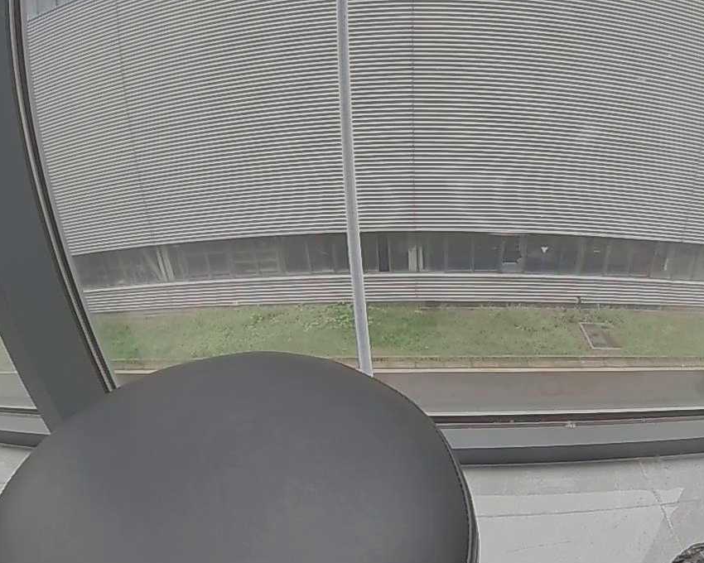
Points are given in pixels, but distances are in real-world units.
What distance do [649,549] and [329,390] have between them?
641 millimetres

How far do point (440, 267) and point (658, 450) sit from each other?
22.95 inches

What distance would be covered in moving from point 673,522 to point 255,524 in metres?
0.75

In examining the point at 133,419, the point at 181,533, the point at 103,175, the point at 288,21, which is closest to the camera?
the point at 181,533

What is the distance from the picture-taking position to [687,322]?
64.6 centimetres

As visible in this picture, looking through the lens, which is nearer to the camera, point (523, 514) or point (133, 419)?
point (133, 419)

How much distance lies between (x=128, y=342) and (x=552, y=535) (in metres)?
0.87

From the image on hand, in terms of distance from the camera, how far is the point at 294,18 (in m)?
0.59

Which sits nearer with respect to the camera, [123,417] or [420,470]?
[420,470]

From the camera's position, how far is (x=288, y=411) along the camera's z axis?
0.856ft

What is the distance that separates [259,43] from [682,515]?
103.6 centimetres

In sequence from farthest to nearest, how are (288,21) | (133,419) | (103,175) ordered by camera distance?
(103,175) > (288,21) > (133,419)

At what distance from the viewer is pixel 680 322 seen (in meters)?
0.65

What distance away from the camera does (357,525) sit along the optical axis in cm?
18.2

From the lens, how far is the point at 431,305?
0.73 m

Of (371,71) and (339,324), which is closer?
(371,71)

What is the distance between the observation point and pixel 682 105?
1.717 ft

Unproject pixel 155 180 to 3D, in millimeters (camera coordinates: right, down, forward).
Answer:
(-327, -171, 712)

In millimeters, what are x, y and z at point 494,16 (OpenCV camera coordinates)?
(178, -376, 543)

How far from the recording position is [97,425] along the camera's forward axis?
26.9 centimetres

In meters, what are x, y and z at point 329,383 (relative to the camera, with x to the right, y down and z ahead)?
(-0.016, 0.067, 0.285)

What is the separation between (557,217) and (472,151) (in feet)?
0.56

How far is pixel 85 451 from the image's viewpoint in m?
0.25
